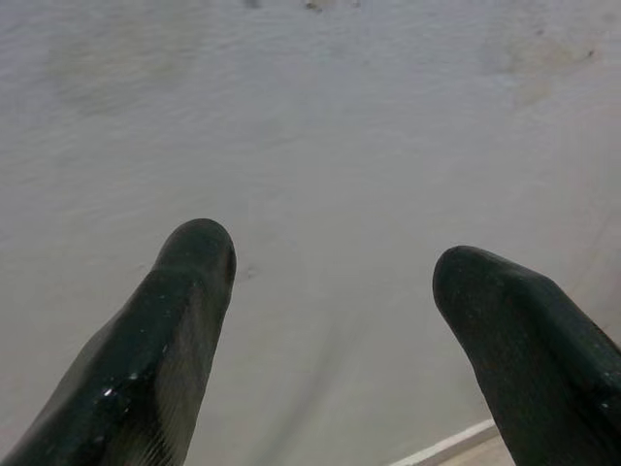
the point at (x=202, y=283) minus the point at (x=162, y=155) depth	-0.129 m.
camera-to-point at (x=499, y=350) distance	0.076 m.
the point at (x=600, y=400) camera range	0.055 m.
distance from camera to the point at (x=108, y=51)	0.169 m.
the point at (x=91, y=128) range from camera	0.182 m.
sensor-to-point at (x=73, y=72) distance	0.168 m.
